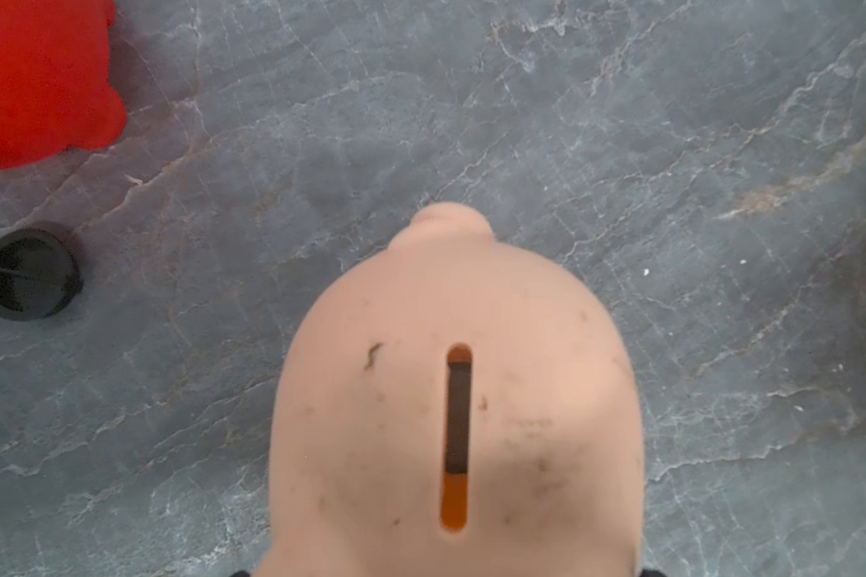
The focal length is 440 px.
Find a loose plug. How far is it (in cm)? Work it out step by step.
Location: (31, 272)
Endpoints: (11, 233), (45, 318)
Apparent size = √((45 − 11)² + (318 − 233)²) = 92 px
Physical size ≈ 3.6 cm
Distance from the camera = focal length × physical size ÷ apparent size = 440 × 3.6 ÷ 92 = 17.2 cm
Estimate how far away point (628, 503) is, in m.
0.087
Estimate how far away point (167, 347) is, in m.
0.181
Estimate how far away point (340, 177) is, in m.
0.194
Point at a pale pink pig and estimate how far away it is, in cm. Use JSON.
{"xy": [453, 418], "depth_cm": 8.2}
